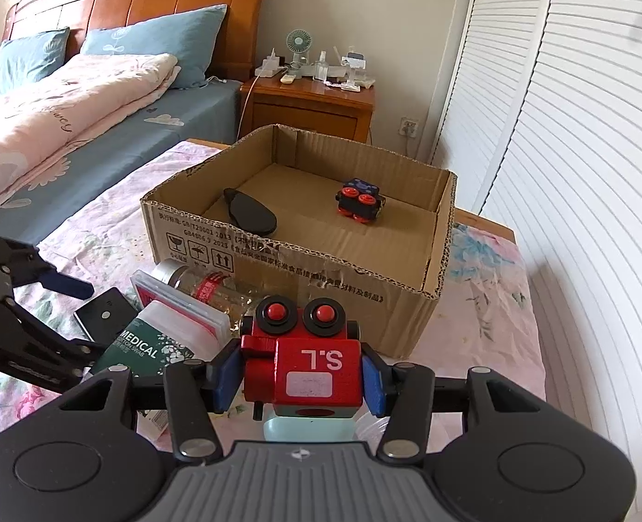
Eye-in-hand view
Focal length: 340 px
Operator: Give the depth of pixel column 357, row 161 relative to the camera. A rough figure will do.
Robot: Roughly 44 centimetres.
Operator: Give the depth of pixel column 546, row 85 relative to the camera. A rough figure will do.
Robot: Roughly 51 centimetres.
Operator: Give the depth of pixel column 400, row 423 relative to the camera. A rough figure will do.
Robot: Roughly 7 centimetres.
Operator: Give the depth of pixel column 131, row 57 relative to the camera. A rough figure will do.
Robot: Roughly 96 centimetres.
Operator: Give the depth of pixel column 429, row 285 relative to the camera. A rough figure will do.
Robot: Roughly 27 centimetres.
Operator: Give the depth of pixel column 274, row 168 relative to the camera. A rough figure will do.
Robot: Roughly 46 centimetres.
